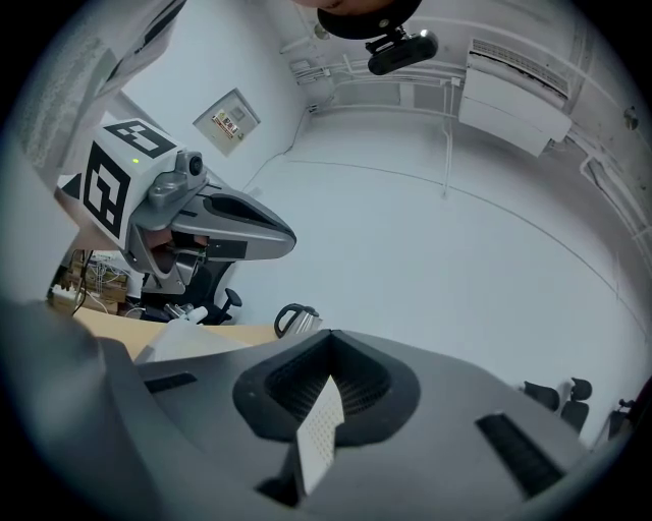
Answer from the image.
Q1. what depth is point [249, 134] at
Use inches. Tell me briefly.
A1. I'd say 51.0in.

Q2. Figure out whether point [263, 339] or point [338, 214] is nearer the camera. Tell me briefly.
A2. Going with point [263, 339].

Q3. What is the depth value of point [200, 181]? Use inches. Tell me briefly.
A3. It's 5.0in away.

